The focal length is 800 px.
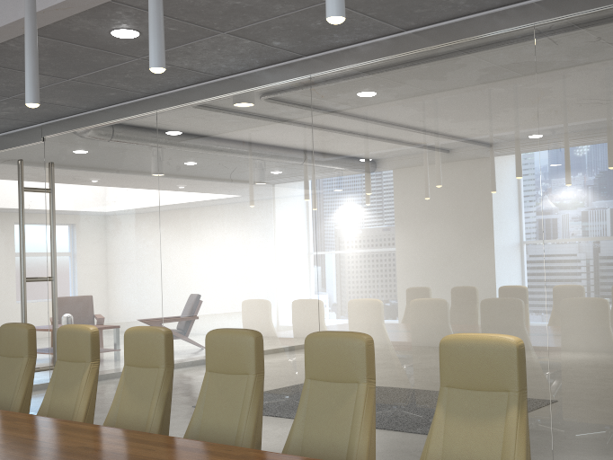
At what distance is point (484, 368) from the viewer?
367cm

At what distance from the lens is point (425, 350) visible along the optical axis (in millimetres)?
5882

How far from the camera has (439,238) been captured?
582 cm

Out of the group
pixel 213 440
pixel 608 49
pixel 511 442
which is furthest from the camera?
pixel 608 49

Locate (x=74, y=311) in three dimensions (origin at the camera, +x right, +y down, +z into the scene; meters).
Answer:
(-2.53, 0.89, 8.85)

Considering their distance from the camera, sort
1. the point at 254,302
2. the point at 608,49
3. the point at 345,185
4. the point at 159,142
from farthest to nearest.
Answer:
1. the point at 159,142
2. the point at 254,302
3. the point at 345,185
4. the point at 608,49

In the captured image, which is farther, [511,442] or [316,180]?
[316,180]

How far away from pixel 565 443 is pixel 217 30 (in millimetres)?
3779

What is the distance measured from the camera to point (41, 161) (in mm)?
9304

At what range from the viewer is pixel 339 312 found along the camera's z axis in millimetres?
6425

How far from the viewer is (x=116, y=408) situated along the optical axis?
5.26m

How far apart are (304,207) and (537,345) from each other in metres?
2.32

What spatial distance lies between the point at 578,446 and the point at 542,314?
89cm

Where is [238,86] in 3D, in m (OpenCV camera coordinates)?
(-0.60, -1.28, 7.18)

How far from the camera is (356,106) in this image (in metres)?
6.34

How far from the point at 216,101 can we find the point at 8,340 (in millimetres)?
2754

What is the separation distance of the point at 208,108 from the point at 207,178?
65 cm

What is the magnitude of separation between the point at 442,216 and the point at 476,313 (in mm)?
752

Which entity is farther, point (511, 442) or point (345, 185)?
point (345, 185)

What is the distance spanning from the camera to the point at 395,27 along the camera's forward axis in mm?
5871

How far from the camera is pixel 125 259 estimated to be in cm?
827

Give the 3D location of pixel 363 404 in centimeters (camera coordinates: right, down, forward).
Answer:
(29, 89, 401)

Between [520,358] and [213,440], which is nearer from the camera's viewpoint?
[520,358]
